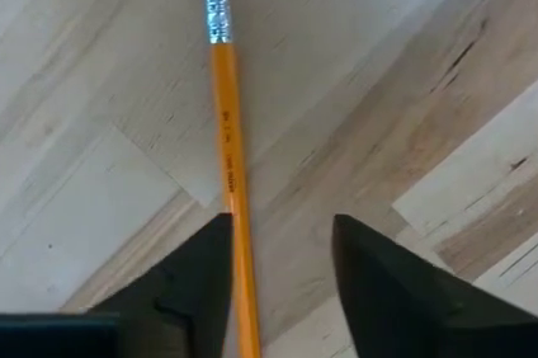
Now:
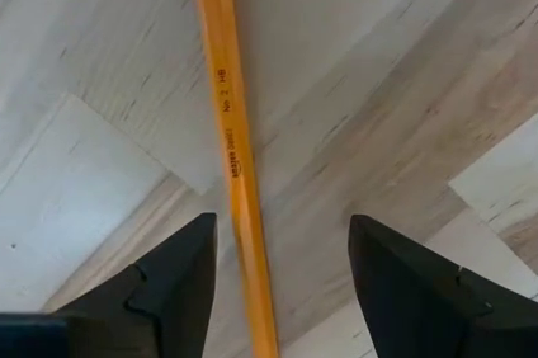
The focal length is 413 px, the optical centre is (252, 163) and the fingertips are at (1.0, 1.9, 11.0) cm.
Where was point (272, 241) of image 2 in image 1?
[258, 248]
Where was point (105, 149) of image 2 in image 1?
[134, 169]
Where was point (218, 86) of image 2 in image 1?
[223, 124]
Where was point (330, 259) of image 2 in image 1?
[303, 265]
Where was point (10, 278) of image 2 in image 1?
[43, 276]
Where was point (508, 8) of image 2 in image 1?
[422, 79]
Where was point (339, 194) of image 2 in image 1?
[311, 209]
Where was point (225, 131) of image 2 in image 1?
[225, 156]
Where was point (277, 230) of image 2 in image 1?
[262, 238]
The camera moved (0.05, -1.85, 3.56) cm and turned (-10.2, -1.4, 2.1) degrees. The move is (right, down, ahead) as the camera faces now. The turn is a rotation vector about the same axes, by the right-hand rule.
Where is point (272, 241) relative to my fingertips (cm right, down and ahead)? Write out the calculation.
In image 1: (258, 248)
Lens distortion: small
With the camera's turn undone = (258, 248) rotated by (10.2, 1.4, -2.1) degrees = (270, 173)
Parallax in y = 173 - 241 = -68 px
Pixels from centre = 173 - 163 = 10 px
Depth = (focal length * move down - pixels from centre * move ahead) / parallax = (413 * (-1.85) - 10 * 3.56) / (-68) = (-764.05 - 35.6) / (-68) = -799.65 / (-68) = 11.8 cm
Right of the camera = (x - centre x) * depth / focal length = (272 - 252) * 11.8 / 413 = 0.6 cm
Down from the camera = (y - centre y) * depth / focal length = (241 - 163) * 11.8 / 413 = 2.2 cm
From the fingertips = (right, down, depth) - fingertips = (0.6, 2.2, 11.8) - (1.0, 1.9, 11.0) = (-0.4, 0.3, 0.8) cm
Between the fingers? maybe
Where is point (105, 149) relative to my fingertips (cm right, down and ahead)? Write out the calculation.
In image 1: (134, 169)
Lens distortion: small
With the camera's turn undone = (134, 169) rotated by (10.2, 1.4, -2.1) degrees = (142, 99)
Parallax in y = 99 - 149 = -50 px
Pixels from centre = 99 - 163 = -64 px
Depth = (focal length * move down - pixels from centre * move ahead) / parallax = (413 * (-1.85) - (-64) * 3.56) / (-50) = (-764.05 - (-227.84)) / (-50) = -536.21 / (-50) = 10.7 cm
Right of the camera = (x - centre x) * depth / focal length = (105 - 252) * 10.7 / 413 = -3.8 cm
Down from the camera = (y - centre y) * depth / focal length = (149 - 163) * 10.7 / 413 = -0.4 cm
From the fingertips = (right, down, depth) - fingertips = (-3.8, -0.4, 10.7) - (1.0, 1.9, 11.0) = (-4.8, -2.3, -0.3) cm
Between the fingers? no
